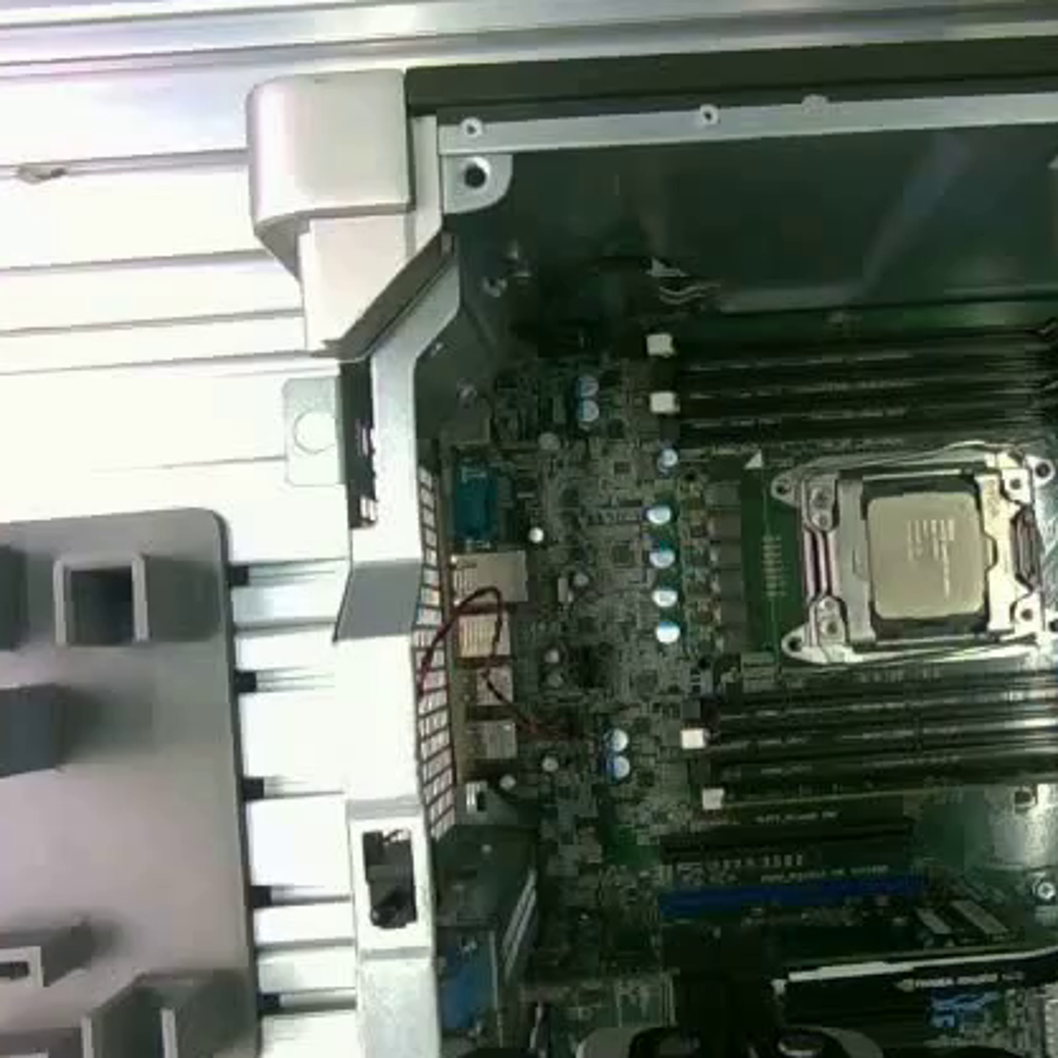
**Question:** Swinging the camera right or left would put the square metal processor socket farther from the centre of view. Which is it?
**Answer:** left

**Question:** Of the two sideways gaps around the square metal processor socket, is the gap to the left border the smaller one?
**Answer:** no

